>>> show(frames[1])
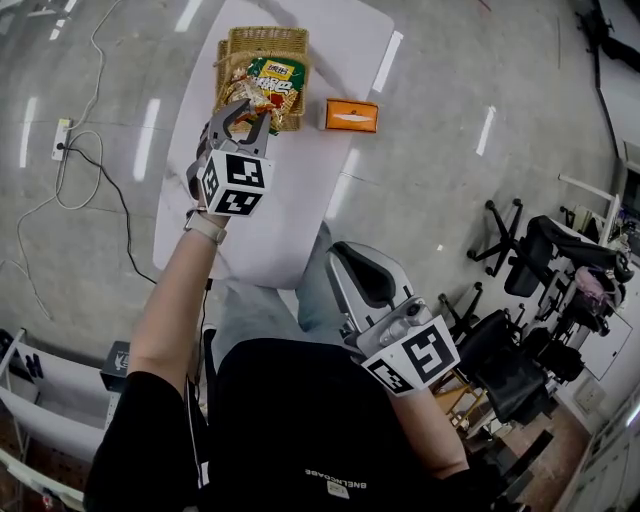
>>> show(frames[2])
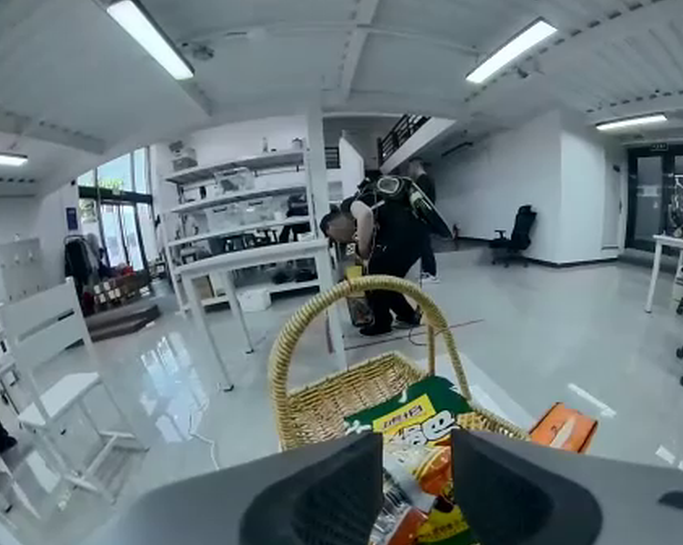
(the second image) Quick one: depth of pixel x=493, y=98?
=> Around 2.91 m
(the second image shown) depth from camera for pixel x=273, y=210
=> Around 3.20 m
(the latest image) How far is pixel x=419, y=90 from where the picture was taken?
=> Around 3.13 m
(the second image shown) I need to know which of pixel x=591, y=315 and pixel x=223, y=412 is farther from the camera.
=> Pixel x=591, y=315
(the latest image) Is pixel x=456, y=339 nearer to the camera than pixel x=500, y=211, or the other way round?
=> Pixel x=456, y=339
